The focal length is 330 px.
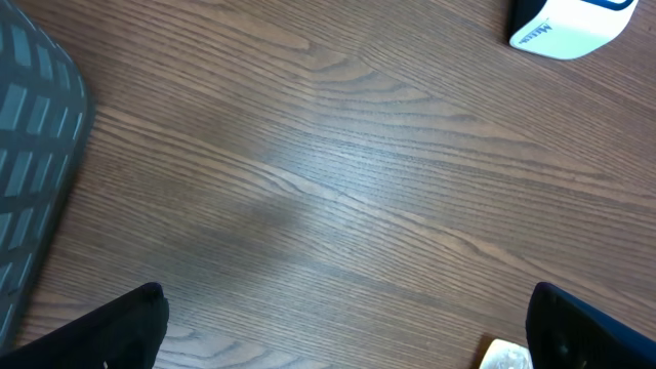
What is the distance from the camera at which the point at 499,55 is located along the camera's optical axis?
13.77 inches

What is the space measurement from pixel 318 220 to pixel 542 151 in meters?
0.26

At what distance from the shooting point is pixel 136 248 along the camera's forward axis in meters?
0.29

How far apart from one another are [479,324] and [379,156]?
20.9 centimetres

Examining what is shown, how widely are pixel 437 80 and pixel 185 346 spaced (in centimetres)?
34.8

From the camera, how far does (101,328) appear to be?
0.07 meters

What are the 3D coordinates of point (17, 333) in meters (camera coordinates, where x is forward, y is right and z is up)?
(0.271, -0.256, -0.121)

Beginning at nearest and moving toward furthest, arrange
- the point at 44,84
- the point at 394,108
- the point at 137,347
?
1. the point at 137,347
2. the point at 44,84
3. the point at 394,108

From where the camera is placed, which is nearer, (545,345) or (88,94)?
(545,345)

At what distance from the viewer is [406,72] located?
33.0 cm

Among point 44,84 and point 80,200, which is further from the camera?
point 80,200

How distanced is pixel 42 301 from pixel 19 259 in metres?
0.07

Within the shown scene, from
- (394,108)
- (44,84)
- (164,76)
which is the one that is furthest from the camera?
(394,108)

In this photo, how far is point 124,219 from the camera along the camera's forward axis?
284mm

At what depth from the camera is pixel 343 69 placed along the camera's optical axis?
12.50 inches

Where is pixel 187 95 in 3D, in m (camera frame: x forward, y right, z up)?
(0.291, -0.126, 0.079)

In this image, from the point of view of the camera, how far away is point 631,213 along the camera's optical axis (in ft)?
1.27

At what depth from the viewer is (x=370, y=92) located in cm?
32.3

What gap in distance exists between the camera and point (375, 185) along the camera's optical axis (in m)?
0.33

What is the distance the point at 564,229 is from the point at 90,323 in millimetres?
434

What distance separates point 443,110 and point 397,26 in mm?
95

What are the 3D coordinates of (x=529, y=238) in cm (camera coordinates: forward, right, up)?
(36.1, 21.7, -5.8)

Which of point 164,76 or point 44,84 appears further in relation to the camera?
point 164,76
